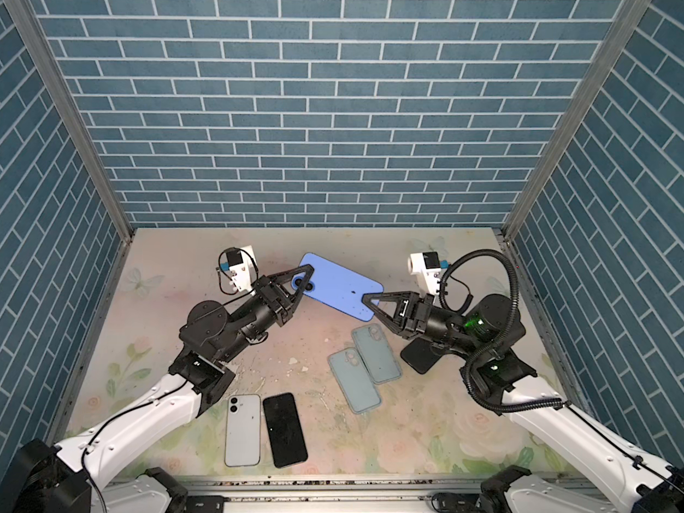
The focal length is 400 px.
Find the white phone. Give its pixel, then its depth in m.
(243, 412), 0.881 m
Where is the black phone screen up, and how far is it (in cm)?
(281, 413), 89.3 cm
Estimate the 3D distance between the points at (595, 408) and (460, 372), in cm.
56.4
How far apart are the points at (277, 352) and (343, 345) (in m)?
0.162
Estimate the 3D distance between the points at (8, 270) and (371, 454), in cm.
80.4
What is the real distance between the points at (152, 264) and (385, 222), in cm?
71.2
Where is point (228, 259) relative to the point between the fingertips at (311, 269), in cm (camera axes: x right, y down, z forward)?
-13.9, -1.7, -0.8
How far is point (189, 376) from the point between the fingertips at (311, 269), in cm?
25.5
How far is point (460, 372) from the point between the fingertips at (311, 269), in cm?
28.3
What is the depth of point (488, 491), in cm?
68.3
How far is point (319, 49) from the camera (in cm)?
86.4
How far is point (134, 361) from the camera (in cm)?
96.1
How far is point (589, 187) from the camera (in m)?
0.937
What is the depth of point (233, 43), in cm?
85.3
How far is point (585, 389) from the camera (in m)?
0.960
